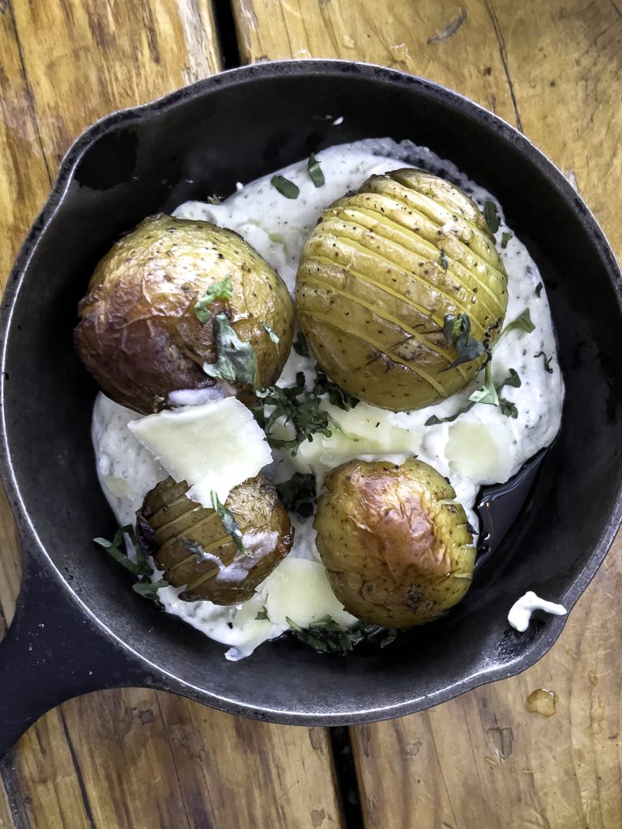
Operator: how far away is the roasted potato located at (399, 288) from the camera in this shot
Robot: about 32 cm
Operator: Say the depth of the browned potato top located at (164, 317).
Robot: about 32 cm
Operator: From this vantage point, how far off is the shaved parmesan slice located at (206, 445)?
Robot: about 33 cm
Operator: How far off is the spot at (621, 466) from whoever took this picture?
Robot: about 35 cm
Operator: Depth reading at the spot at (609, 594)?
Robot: about 39 cm
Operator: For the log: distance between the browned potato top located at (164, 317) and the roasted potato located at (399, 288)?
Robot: about 7 cm
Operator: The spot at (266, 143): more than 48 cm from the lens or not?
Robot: no
